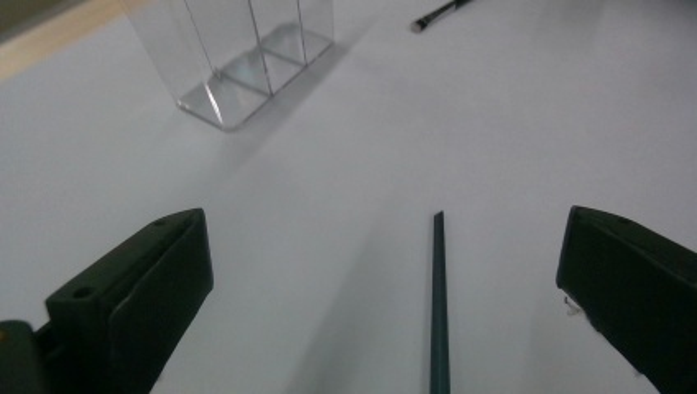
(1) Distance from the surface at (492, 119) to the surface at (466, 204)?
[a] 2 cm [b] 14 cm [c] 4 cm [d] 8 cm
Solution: [d]
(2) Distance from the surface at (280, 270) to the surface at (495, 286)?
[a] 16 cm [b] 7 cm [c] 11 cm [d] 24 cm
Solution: [c]
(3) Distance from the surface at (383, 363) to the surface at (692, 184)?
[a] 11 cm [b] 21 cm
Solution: [b]
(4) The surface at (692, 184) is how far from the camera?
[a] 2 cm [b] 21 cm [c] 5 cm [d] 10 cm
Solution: [b]
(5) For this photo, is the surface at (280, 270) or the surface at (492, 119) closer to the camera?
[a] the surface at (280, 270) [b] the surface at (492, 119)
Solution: [a]
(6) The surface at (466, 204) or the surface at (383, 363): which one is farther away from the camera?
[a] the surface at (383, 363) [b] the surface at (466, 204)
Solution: [b]
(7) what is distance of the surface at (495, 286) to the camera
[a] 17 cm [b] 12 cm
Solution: [a]
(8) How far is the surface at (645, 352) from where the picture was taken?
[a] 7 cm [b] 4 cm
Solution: [a]
